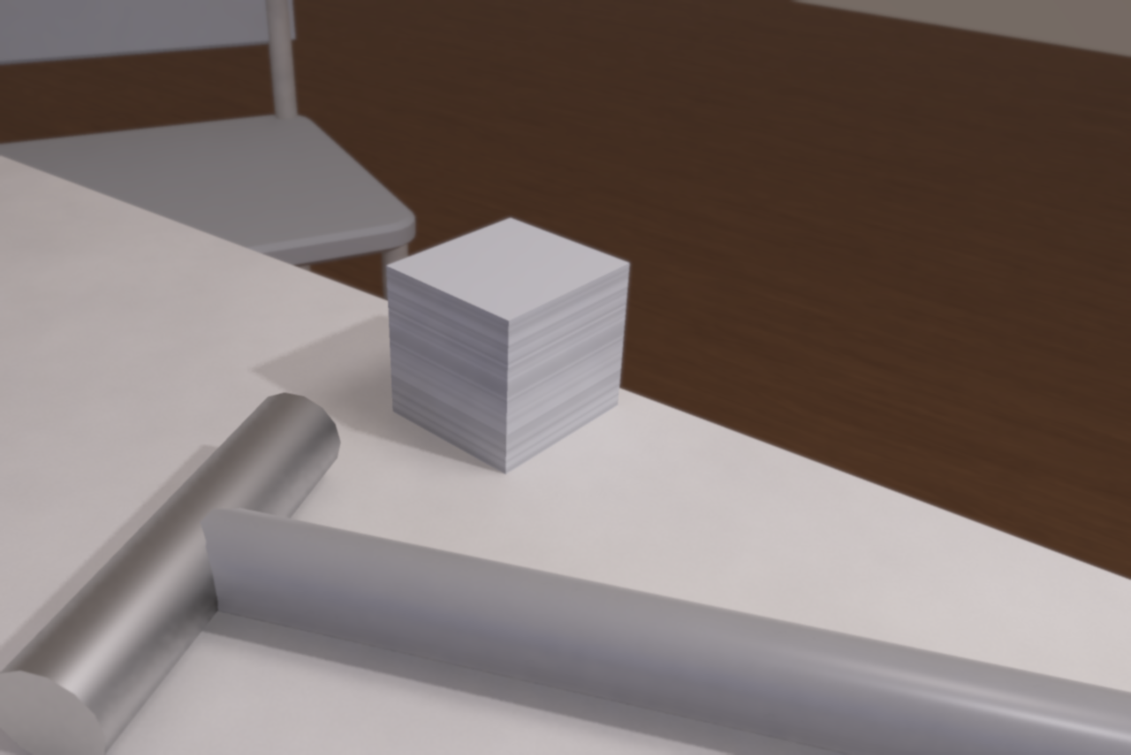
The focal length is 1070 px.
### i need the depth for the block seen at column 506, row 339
29.4 centimeters.

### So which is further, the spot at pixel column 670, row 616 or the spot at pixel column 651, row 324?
The spot at pixel column 651, row 324.

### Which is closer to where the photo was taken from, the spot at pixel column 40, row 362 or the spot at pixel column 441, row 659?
The spot at pixel column 441, row 659.

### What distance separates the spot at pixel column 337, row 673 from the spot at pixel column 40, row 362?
18.4 centimeters.

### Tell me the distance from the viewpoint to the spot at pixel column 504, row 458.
31.4 centimeters.

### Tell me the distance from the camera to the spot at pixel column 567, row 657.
23.1 centimeters.

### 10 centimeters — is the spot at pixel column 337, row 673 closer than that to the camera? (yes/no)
No.

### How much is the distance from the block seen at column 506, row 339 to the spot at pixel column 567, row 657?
9.7 centimeters.

